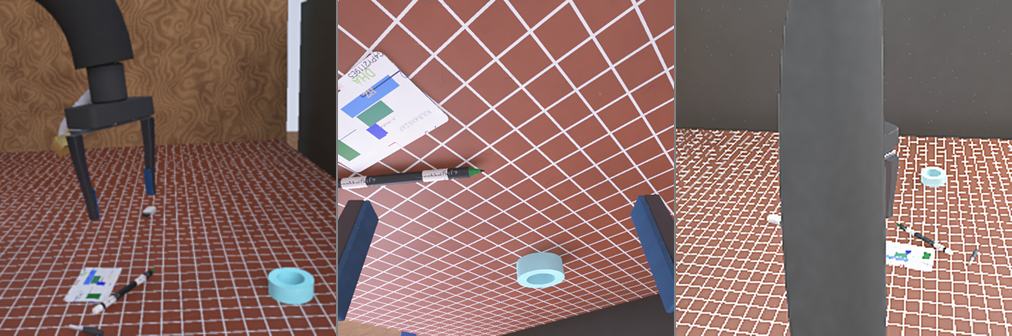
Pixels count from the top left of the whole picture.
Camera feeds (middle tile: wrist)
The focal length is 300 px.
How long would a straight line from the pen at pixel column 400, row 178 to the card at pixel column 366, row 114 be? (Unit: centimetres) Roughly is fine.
around 5 cm

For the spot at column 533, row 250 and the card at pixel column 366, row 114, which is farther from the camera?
the spot at column 533, row 250

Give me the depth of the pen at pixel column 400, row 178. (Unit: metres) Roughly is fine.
around 0.22 m

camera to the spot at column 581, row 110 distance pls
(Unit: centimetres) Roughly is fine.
around 19 cm

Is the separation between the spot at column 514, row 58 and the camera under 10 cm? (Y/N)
N

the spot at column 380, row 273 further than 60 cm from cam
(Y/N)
N

